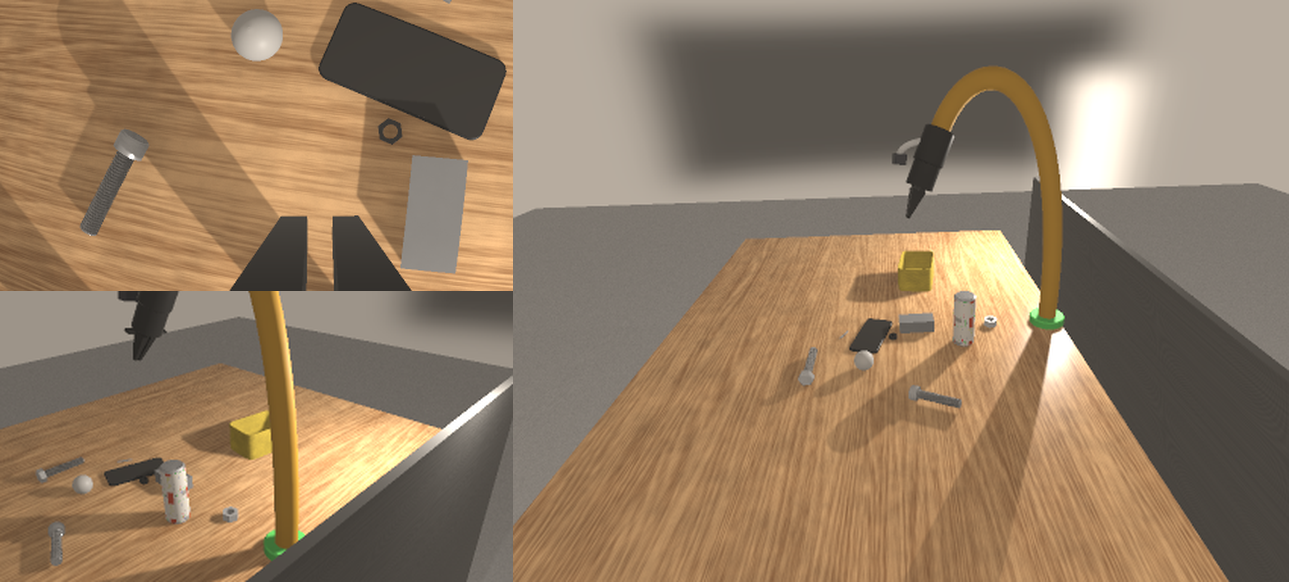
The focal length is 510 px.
In this image, the depth of the bolt near (114,179) is roughly 47.5 centimeters.
The range from the camera to the spot at pixel (219,52) is 47.3 centimeters.
The phone near (413,70) appears at a camera distance of 41.0 centimeters.
As far as I can tell, the ball near (256,35) is 41.6 centimeters from the camera.
In this image, the depth of the block near (434,214) is roughly 37.7 centimeters.
The camera is separated from the nut near (382,131) by 41.4 centimeters.
The spot at pixel (274,148) appears at a camera distance of 45.2 centimeters.
